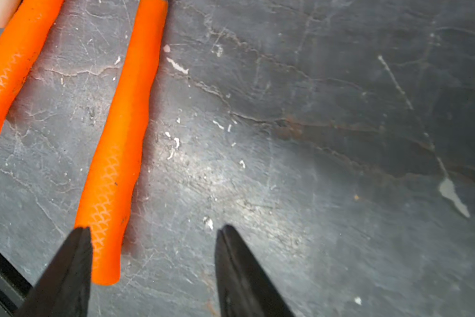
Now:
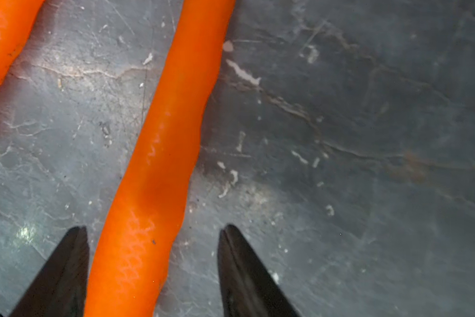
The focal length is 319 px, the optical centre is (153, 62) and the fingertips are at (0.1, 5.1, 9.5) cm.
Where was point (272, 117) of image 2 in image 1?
[198, 96]
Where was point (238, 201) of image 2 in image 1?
[180, 162]
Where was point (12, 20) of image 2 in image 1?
[31, 39]
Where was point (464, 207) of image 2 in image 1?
[331, 155]
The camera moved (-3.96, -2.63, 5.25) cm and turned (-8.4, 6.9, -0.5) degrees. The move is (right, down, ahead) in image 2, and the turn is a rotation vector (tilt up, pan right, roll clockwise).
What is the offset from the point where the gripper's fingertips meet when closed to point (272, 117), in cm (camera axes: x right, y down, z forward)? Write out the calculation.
Match in image 1: (198, 96)
Lens distortion: small
Without the rotation = (198, 96) rotated by (8.4, -6.9, 0.5) degrees = (159, 49)
Shift in x = 159 − 272 = -113 px
Pixels from centre = 159 − 153 = 6 px
Depth = (focal length × move right − pixels from centre × move ahead) ÷ shift = (319 × (-3.96) − 6 × 5.25) ÷ (-113) = (-1263.24 − 31.5) ÷ (-113) = -1294.74 ÷ (-113) = 11.5 cm
Right of the camera = (x − centre x) × depth ÷ focal length = (272 − 153) × 11.5 ÷ 319 = 4.3 cm
Down from the camera = (y − centre y) × depth ÷ focal length = (117 − 62) × 11.5 ÷ 319 = 2.0 cm
Offset = (right, down, depth) − fingertips = (4.3, 2.0, 11.5) − (0.1, 5.1, 9.5) = (4.2, -3.1, 2.0) cm
If I closed now, would that point be between the fingertips? no
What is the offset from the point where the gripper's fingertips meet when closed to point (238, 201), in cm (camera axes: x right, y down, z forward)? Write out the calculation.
Match in image 1: (180, 162)
Lens distortion: small
Without the rotation = (180, 162) rotated by (8.4, -6.9, 0.5) degrees = (141, 112)
Shift in x = 141 − 238 = -97 px
Pixels from centre = 141 − 153 = -12 px
Depth = (focal length × move right − pixels from centre × move ahead) ÷ shift = (319 × (-3.96) − (-12) × 5.25) ÷ (-97) = (-1263.24 − (-63)) ÷ (-97) = -1200.24 ÷ (-97) = 12.4 cm
Right of the camera ≈ 3.3 cm
Down from the camera ≈ 5.1 cm
Offset = (right, down, depth) − fingertips = (3.3, 5.1, 12.4) − (0.1, 5.1, 9.5) = (3.2, 0.0, 2.9) cm
If I closed now, would that point be between the fingertips? no
